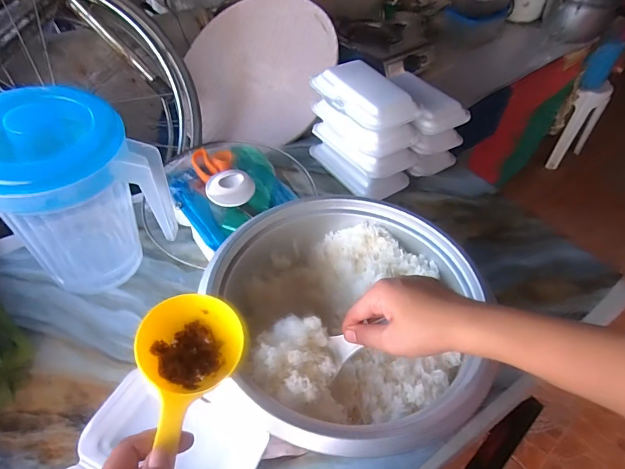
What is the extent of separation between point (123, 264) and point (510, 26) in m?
2.070

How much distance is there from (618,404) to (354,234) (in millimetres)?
305

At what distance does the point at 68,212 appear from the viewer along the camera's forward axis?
17.76 inches

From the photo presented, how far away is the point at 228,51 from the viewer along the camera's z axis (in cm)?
93.4

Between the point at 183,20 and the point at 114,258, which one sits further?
the point at 183,20

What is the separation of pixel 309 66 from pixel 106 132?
516mm

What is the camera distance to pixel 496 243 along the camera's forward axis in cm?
69.3

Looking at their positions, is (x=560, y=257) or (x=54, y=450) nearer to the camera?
(x=54, y=450)

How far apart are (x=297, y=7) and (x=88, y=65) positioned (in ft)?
1.683

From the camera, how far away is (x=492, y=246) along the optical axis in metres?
0.687

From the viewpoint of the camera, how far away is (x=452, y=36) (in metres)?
1.649

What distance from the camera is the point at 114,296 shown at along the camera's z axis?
57.3 cm

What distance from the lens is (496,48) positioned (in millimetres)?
1703

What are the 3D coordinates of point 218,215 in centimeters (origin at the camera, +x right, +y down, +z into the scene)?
(-13.8, -2.7, 60.5)

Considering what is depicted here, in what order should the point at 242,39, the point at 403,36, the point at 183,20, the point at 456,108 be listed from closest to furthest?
the point at 456,108 → the point at 242,39 → the point at 183,20 → the point at 403,36

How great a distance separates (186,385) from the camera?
1.040 feet

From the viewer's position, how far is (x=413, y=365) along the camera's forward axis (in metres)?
0.403

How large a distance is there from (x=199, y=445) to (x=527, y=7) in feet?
7.009

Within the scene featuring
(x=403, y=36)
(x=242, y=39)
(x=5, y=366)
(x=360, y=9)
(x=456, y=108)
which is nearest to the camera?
(x=5, y=366)

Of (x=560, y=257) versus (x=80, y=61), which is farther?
(x=80, y=61)

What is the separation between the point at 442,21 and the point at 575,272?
1317 mm

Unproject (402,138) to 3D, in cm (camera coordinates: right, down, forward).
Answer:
(14.8, -15.7, 68.1)

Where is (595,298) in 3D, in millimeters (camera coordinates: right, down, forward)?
(424, 97, 626)
